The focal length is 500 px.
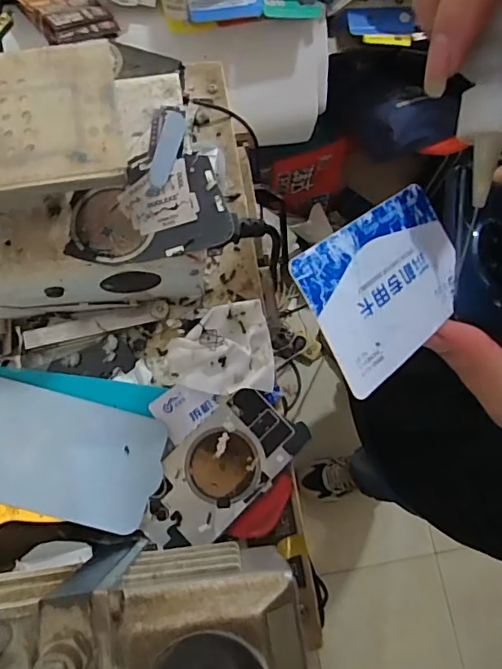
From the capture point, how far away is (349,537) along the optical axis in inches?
53.36

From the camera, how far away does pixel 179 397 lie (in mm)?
360

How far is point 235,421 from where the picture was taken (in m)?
0.363

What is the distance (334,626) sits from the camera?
4.335 feet

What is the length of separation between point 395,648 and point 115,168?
1.499m

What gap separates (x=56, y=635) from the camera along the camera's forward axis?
198mm

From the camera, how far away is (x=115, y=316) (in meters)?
0.366

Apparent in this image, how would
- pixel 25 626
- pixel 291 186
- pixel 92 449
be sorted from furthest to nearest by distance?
pixel 291 186 > pixel 92 449 > pixel 25 626

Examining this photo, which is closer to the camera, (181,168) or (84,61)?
(84,61)

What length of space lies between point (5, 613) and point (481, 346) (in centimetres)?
24.8

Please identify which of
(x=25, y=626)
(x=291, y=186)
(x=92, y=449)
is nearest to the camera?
(x=25, y=626)

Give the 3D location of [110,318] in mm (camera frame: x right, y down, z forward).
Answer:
(-103, -12, 365)

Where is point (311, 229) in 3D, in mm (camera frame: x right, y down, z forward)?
(155, -272, 1289)

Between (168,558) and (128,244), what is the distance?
18.4cm

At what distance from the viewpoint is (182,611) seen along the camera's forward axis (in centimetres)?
21.7

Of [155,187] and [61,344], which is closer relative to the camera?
[155,187]

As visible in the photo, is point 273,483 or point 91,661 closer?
point 91,661

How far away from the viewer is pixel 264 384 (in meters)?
0.372

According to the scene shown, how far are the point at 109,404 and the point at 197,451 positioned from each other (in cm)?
7.0

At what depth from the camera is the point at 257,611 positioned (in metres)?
0.217

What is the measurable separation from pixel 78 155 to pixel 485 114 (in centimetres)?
19.5

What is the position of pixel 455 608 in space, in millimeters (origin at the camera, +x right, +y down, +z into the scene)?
(553, 738, 1345)

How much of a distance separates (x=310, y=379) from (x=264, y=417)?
1.100m
